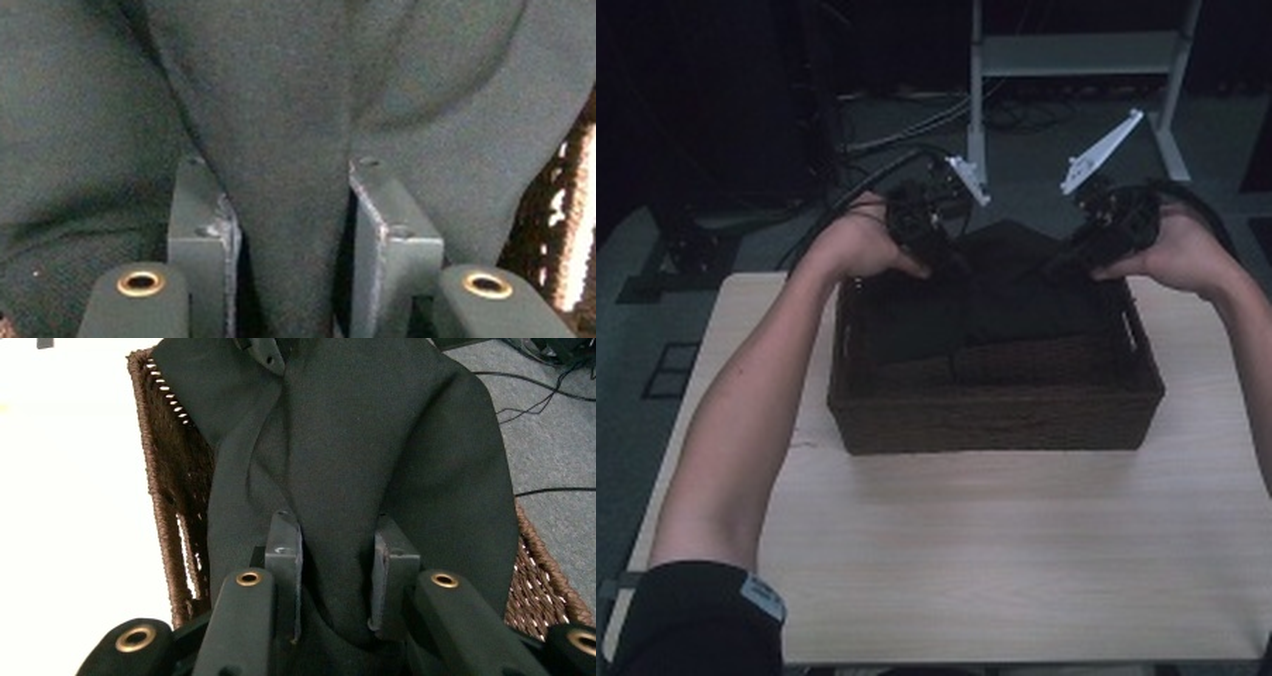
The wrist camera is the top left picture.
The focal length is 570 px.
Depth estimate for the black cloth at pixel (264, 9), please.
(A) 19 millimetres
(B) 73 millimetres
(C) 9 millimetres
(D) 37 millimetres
B

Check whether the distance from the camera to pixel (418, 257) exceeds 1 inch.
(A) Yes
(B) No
A

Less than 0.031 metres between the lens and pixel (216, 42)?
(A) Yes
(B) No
B

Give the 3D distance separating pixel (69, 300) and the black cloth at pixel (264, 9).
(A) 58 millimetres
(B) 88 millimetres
A

